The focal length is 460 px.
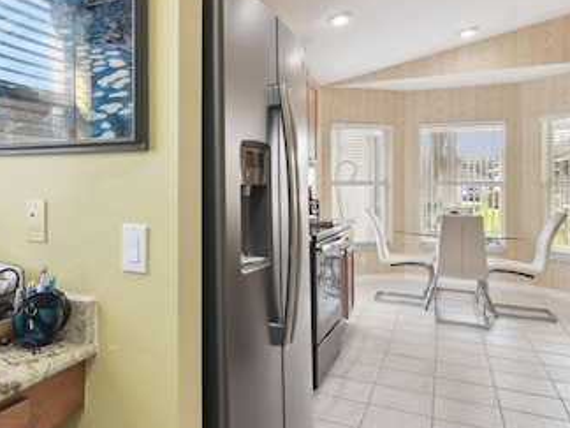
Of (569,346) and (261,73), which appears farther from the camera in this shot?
(569,346)

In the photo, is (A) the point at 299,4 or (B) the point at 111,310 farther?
(A) the point at 299,4

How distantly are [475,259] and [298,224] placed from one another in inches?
144

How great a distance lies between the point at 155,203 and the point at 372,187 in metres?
5.75

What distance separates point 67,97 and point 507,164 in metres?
6.22

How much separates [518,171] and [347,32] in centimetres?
331

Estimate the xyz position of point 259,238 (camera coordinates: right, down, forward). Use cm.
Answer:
(-10, 8, 156)

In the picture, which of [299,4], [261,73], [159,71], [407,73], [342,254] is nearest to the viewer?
[159,71]

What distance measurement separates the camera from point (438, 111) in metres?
6.64

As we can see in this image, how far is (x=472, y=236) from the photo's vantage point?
190 inches

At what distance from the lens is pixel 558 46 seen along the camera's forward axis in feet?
18.1

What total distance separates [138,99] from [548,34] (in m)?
5.64

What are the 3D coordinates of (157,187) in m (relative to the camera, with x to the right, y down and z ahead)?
(-0.33, -0.07, 1.13)

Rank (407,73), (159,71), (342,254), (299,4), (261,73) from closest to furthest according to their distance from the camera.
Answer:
(159,71) < (261,73) < (299,4) < (342,254) < (407,73)

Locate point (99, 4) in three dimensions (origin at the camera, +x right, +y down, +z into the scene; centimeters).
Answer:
(-51, -57, 114)

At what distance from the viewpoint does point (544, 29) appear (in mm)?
5565

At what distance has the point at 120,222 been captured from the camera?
1161mm

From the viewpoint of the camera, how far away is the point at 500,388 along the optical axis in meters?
3.45

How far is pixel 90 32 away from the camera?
1166 millimetres

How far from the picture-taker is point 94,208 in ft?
3.89

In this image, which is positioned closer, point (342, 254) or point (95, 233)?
point (95, 233)

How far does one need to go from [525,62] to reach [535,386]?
363 centimetres

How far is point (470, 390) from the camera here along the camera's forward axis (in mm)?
3363
